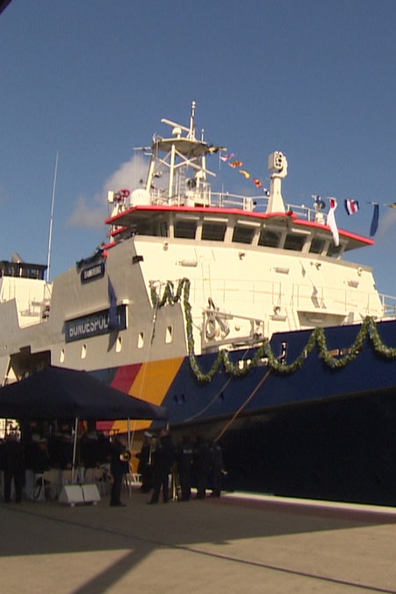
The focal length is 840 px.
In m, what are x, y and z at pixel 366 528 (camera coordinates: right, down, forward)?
(2.07, 2.84, 10.29)

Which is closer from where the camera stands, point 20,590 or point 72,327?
point 20,590

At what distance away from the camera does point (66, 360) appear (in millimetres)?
20436

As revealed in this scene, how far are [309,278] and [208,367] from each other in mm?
3726

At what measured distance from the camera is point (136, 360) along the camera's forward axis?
17.2 metres

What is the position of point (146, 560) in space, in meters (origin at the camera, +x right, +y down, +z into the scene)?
(-0.49, 2.50, 8.02)

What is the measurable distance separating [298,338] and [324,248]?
634 cm

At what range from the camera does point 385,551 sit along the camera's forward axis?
8638 mm

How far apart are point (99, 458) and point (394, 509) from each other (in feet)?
18.0

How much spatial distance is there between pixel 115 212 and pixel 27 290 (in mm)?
5357

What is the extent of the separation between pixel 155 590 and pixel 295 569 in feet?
5.18

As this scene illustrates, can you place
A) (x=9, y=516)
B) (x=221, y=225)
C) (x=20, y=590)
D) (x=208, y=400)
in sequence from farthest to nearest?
1. (x=221, y=225)
2. (x=208, y=400)
3. (x=9, y=516)
4. (x=20, y=590)

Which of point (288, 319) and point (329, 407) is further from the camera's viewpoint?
point (288, 319)

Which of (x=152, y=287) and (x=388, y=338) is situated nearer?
(x=388, y=338)

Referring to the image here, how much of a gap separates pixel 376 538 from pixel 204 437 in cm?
586

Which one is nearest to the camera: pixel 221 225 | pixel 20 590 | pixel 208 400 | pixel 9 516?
pixel 20 590

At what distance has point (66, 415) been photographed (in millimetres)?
12888

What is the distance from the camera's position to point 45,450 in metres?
14.2

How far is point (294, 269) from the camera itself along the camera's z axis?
1776 cm

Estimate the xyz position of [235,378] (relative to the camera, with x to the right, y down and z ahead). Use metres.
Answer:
(0.65, 1.40, 14.53)

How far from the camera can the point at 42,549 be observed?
865 centimetres

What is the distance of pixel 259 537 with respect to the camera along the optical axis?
9.58 m

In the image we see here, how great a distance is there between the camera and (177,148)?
23135 millimetres
